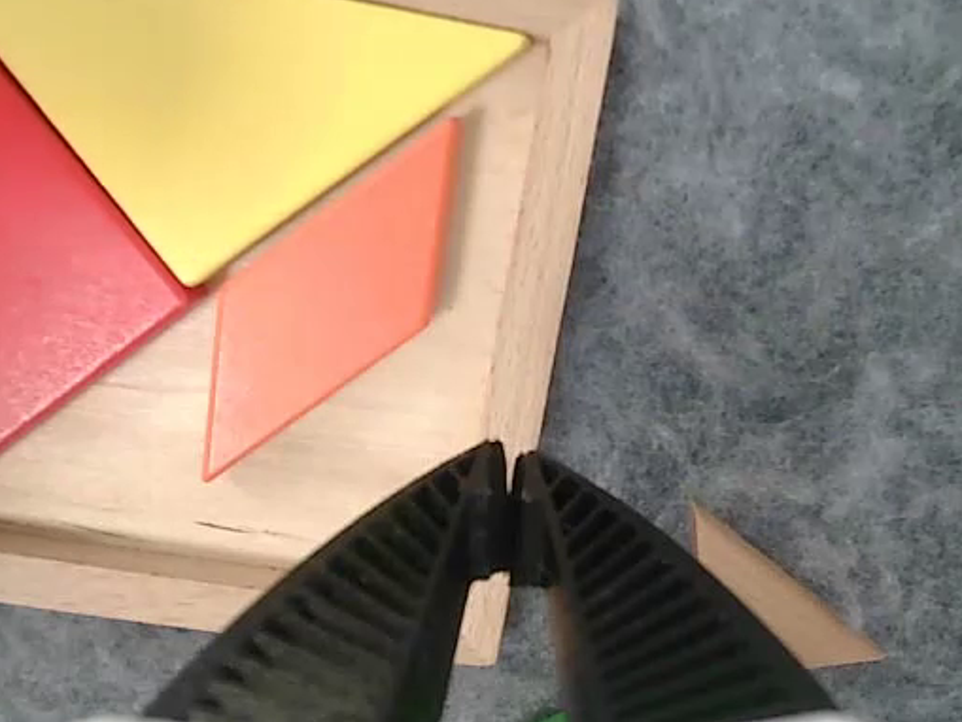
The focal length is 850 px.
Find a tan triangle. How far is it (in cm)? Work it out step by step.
Location: (773, 601)
Opposite edges: (691, 529), (852, 664)
Span in the image = √((852 - 691)² + (664 - 529)²) = 210 px
Actual span ≈ 4.0 cm
Depth = focal length × actual span / span in the image = 850 × 4.0 / 210 = 16.2 cm
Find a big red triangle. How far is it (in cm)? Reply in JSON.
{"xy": [27, 280], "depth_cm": 14.8}
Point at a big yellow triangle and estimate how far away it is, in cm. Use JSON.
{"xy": [218, 93], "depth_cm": 14.5}
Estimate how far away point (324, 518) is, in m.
0.163
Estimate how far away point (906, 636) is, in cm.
17.4
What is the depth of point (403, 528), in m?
0.111
